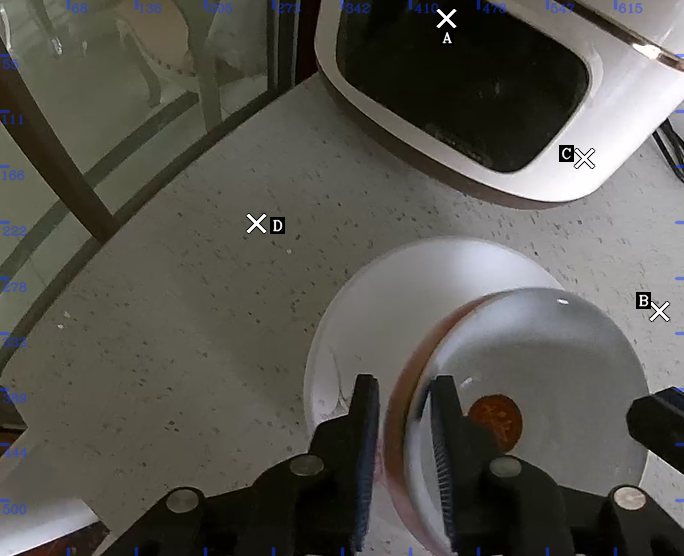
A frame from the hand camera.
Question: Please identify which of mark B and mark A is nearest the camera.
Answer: mark A

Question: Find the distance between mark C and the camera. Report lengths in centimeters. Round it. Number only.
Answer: 16

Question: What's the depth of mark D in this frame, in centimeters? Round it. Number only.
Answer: 21

